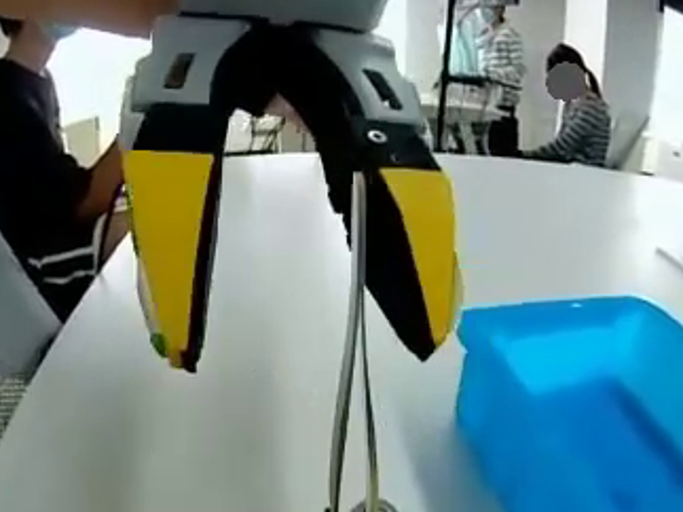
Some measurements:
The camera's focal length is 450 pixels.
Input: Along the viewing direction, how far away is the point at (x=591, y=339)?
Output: 197 millimetres, roughly.
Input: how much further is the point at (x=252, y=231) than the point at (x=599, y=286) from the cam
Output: Around 96 millimetres, I think.
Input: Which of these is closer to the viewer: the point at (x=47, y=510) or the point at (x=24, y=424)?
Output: The closer one is the point at (x=47, y=510).
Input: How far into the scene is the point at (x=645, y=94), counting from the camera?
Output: 3396 millimetres.
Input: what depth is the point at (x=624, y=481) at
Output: I'd say 147 millimetres.
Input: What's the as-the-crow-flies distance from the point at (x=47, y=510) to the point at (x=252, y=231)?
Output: It comes to 315 millimetres.
